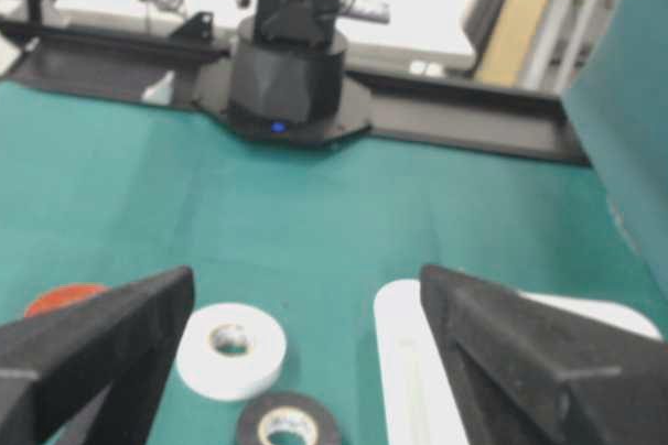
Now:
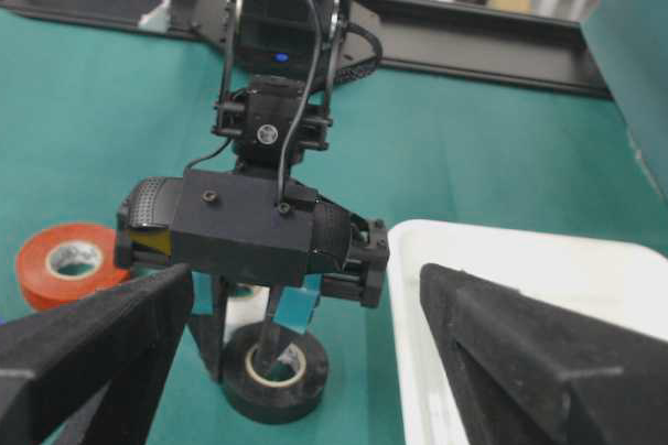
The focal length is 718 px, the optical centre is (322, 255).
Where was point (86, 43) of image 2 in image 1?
[91, 114]
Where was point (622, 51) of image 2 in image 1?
[599, 122]
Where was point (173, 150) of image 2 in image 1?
[172, 214]
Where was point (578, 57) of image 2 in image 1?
[559, 128]
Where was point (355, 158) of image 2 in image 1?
[346, 222]
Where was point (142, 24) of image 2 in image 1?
[146, 97]
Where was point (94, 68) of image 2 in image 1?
[98, 138]
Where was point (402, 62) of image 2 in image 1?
[392, 132]
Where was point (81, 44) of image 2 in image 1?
[86, 115]
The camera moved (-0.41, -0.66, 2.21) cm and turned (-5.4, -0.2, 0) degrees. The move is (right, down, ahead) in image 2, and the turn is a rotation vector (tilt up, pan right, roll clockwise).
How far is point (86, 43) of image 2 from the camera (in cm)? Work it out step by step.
In image 1: (91, 114)
Lens distortion: small
Corrected for the turn = (91, 114) rotated by (5.4, 0.2, 0) degrees = (88, 42)
Shift in x = 88 - 86 = 2 px, too small to triangulate
Depth ≈ 68.9 cm
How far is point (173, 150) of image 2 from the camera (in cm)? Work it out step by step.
In image 1: (172, 214)
Lens distortion: small
Corrected for the turn = (172, 214) rotated by (5.4, 0.2, 0) degrees = (173, 146)
Shift in y = 146 - 150 = -4 px, too small to triangulate
Depth ≈ 58.1 cm
